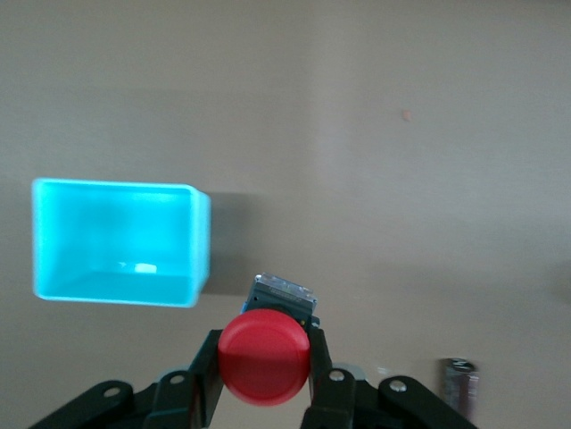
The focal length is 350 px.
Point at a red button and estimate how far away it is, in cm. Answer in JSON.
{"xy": [262, 346], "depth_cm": 14.1}
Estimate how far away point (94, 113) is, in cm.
36.7
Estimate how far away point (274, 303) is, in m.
0.188
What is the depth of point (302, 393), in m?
0.394
